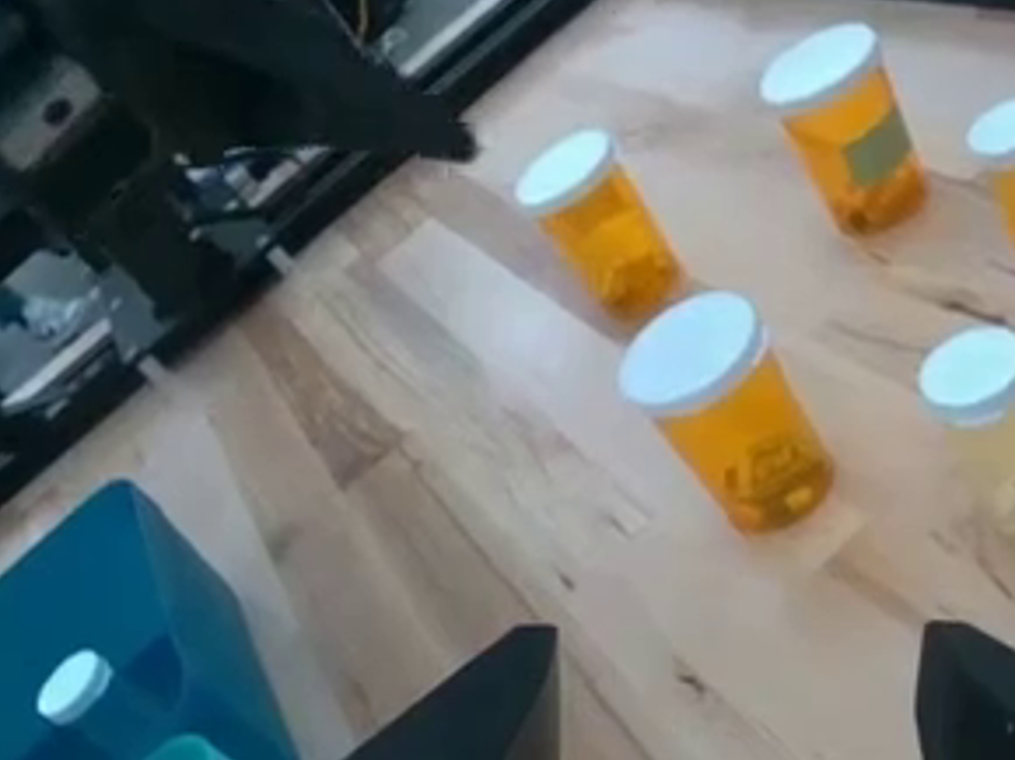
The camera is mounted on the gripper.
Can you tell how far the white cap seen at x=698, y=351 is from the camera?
33.4 centimeters.
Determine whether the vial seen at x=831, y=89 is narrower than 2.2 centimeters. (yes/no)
No.
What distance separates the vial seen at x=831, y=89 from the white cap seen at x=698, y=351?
13.1 centimeters.
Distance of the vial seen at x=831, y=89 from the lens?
40.0 centimeters.
